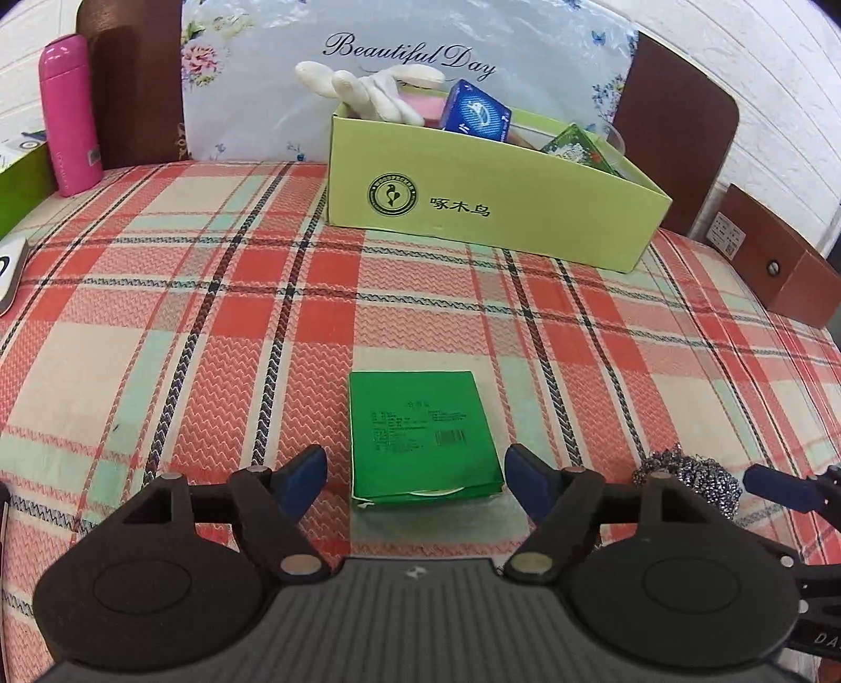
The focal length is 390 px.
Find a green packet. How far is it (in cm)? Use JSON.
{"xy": [421, 442], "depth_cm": 15.0}
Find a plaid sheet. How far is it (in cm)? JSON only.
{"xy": [191, 321], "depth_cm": 20.1}
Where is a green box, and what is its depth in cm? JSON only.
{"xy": [547, 205], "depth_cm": 27.2}
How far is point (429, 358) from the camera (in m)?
0.215
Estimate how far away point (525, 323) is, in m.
0.248
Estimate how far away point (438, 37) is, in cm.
29.1
